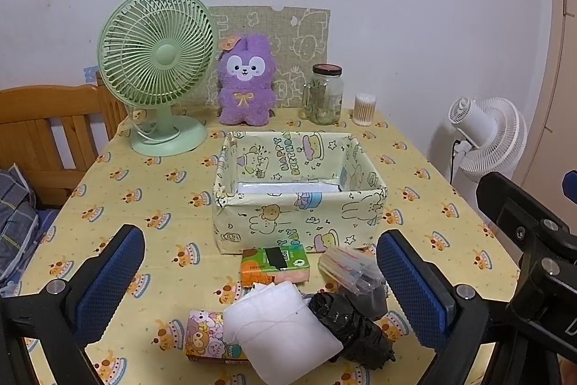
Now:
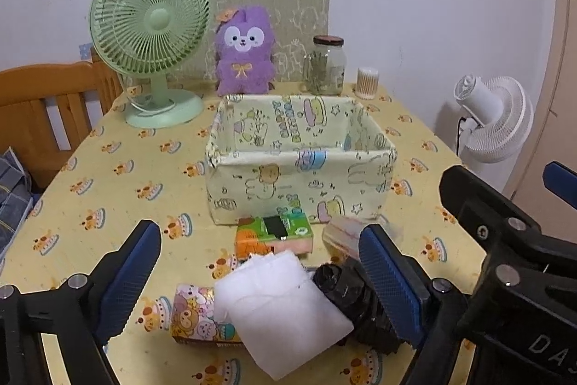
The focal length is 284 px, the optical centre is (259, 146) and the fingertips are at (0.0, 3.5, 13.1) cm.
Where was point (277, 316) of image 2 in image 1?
[278, 338]
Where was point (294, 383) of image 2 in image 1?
out of view
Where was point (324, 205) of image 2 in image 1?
[320, 237]
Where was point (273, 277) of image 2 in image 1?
[274, 305]
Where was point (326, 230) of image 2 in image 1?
[322, 259]
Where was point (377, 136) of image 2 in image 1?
[370, 174]
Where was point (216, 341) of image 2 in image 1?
[225, 359]
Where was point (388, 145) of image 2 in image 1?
[379, 183]
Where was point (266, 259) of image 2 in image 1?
[268, 288]
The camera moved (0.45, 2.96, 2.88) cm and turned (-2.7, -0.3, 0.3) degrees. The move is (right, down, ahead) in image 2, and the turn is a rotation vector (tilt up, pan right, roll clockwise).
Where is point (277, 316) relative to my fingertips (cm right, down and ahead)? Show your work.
Same point in image 1: (278, 338)
Lens distortion: too large to triangulate
Depth ≈ 17.4 cm
Right of the camera ≈ 1.3 cm
Down from the camera ≈ 12.0 cm
Offset = (right, down, depth) - fingertips = (1.3, 12.0, 17.4) - (0.0, 3.5, 13.1) = (1.3, 8.5, 4.3) cm
Would closing now pinch that exact spot? no
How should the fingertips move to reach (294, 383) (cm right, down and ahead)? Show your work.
Same point in image 1: out of view, so can't triangulate
Depth ≈ 16.1 cm
Right of the camera ≈ 2.7 cm
Down from the camera ≈ 18.3 cm
Offset = (right, down, depth) - fingertips = (2.7, 18.3, 16.1) - (0.0, 3.5, 13.1) = (2.7, 14.8, 3.0) cm
Would closing now pinch that exact spot? no
